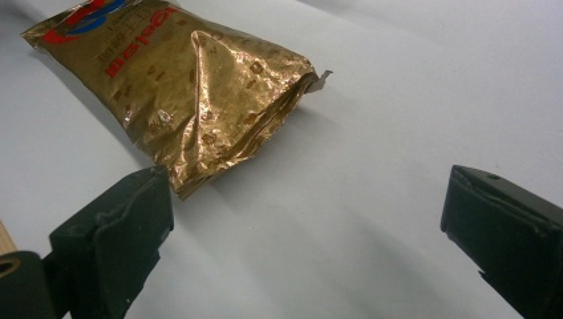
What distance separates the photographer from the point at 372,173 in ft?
0.471

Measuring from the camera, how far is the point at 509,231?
66mm

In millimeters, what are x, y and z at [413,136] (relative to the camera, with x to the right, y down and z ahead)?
(71, -12, 154)

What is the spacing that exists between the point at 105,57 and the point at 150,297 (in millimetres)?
121

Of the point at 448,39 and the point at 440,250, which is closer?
the point at 440,250

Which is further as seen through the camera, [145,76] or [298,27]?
[298,27]

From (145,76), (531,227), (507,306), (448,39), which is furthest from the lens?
(448,39)

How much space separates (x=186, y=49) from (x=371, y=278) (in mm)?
130

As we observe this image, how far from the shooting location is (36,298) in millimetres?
48

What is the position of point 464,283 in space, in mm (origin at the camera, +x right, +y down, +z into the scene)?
(74, 51, 116)

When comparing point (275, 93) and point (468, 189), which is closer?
point (468, 189)

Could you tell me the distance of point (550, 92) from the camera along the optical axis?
0.165 m

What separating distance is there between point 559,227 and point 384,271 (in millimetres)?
72

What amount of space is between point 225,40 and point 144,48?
43mm

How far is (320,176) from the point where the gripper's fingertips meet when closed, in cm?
3.3

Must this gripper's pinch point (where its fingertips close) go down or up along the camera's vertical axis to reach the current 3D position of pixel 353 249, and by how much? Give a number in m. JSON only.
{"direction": "down", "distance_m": 0.033}

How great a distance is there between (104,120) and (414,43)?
20.1cm

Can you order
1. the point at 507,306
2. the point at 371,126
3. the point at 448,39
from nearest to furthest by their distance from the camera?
the point at 507,306
the point at 371,126
the point at 448,39

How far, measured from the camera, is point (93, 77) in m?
0.149

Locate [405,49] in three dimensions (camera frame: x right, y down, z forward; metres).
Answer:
(0.081, -0.071, 0.188)

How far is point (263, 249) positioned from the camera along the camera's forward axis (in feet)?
0.416

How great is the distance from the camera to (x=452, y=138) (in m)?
0.152

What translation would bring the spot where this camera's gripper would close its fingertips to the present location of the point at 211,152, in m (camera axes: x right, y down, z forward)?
(-0.036, -0.009, 0.003)

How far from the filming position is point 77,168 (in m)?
0.152

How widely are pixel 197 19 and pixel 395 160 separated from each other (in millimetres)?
123

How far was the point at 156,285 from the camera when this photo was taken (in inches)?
4.76

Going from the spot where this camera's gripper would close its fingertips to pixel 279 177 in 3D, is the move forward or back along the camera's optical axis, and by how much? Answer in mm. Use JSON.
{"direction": "forward", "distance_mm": 32}
